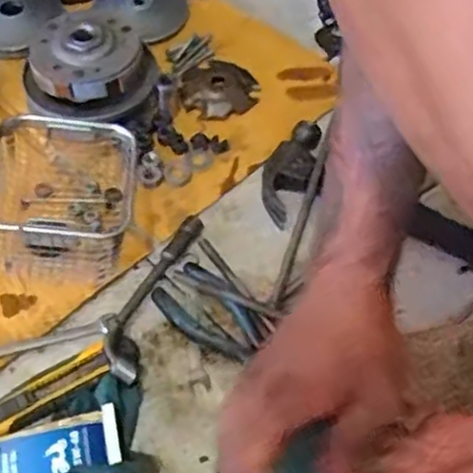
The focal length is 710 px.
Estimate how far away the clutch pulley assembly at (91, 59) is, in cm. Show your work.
Opposite edges: (24, 71), (159, 71)
True span ≈ 14.3 cm
Apparent span = 159 − 24 = 135 px
Depth = focal length × true span / apparent span = 710 × 14.3 / 135 = 75.2 cm
